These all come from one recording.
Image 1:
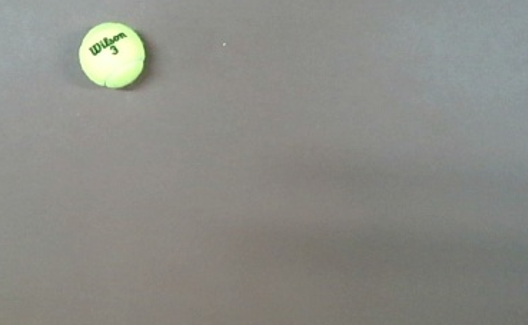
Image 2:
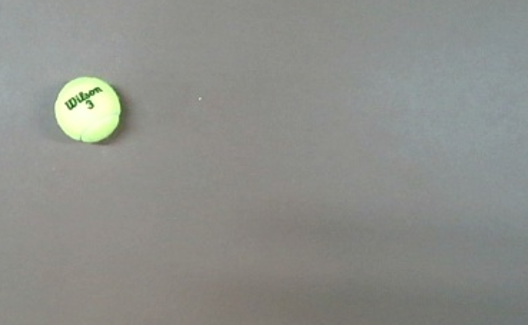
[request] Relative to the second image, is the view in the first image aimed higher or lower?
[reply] Lower
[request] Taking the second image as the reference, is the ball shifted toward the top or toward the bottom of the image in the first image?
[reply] Toward the top
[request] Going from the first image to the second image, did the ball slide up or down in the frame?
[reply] Down
